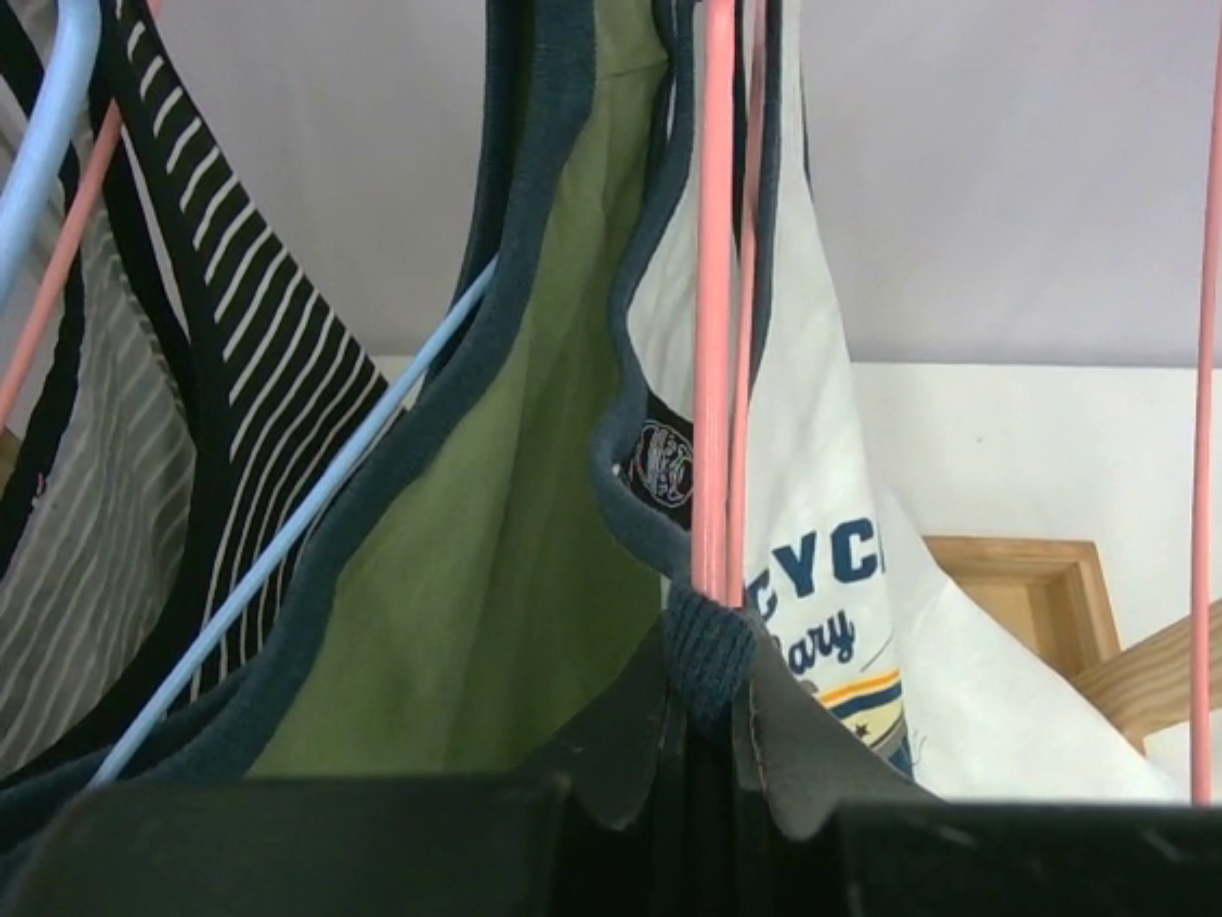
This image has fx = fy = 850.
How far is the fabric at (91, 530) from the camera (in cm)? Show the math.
True size ≈ 16.1 cm
Edge pixels: (65, 726), (136, 198)
Size in pixels = √((136 − 65)² + (726 − 198)²) = 533 px
Distance from the camera = focal length × true size ÷ size in pixels = 850 × 16.1 ÷ 533 = 25.7 cm
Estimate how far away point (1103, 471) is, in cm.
68.7
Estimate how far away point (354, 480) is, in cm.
20.9
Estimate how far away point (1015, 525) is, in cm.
65.3
